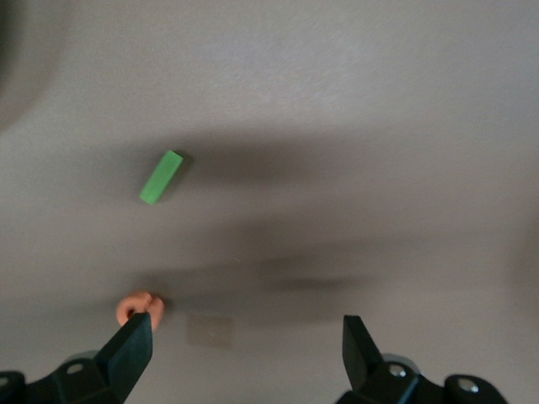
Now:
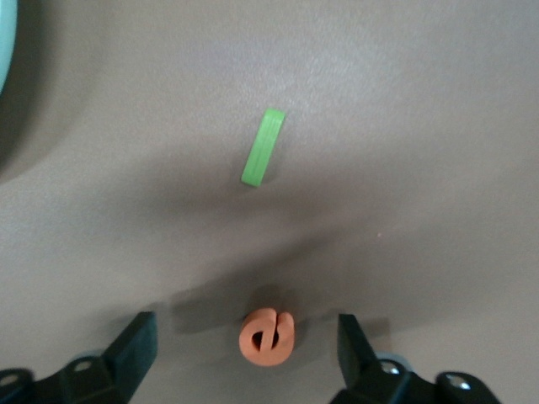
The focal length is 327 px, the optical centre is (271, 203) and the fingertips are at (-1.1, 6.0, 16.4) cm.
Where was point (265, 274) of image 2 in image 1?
[148, 267]
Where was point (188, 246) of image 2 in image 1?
[92, 232]
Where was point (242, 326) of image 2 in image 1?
[122, 302]
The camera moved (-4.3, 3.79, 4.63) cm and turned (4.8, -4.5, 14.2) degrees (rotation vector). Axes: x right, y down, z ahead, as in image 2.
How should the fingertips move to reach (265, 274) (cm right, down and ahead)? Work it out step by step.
In image 1: (148, 267)
Lens distortion: small
Corrected for the turn = (148, 267) rotated by (-4.8, 4.5, -14.2) degrees = (196, 319)
Shift in x = 196 - 265 = -69 px
Pixels from centre = 196 - 271 = -75 px
Depth = (focal length * move right - pixels from centre * move ahead) / shift = (327 * (-4.3) - (-75) * 4.63) / (-69) = (-1406.1 - (-347.25)) / (-69) = -1058.85 / (-69) = 15.3 cm
Right of the camera = (x - centre x) * depth / focal length = (265 - 271) * 15.3 / 327 = -0.3 cm
Down from the camera = (y - centre y) * depth / focal length = (274 - 203) * 15.3 / 327 = 3.3 cm
From the fingertips = (right, down, depth) - fingertips = (-0.3, 3.3, 15.3) - (-1.1, 6.0, 16.4) = (0.8, -2.7, -1.1) cm
If I closed now, would that point be between the fingertips? no
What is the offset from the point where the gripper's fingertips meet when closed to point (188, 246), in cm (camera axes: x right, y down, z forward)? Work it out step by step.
In image 1: (92, 232)
Lens distortion: small
Corrected for the turn = (92, 232) rotated by (-4.8, 4.5, -14.2) degrees = (137, 297)
Shift in x = 137 - 188 = -51 px
Pixels from centre = 137 - 271 = -134 px
Depth = (focal length * move right - pixels from centre * move ahead) / shift = (327 * (-4.3) - (-134) * 4.63) / (-51) = (-1406.1 - (-620.42)) / (-51) = -785.68 / (-51) = 15.4 cm
Right of the camera = (x - centre x) * depth / focal length = (188 - 271) * 15.4 / 327 = -3.9 cm
Down from the camera = (y - centre y) * depth / focal length = (246 - 203) * 15.4 / 327 = 2.0 cm
From the fingertips = (right, down, depth) - fingertips = (-3.9, 2.0, 15.4) - (-1.1, 6.0, 16.4) = (-2.8, -4.0, -1.0) cm
If I closed now, would that point be between the fingertips? no
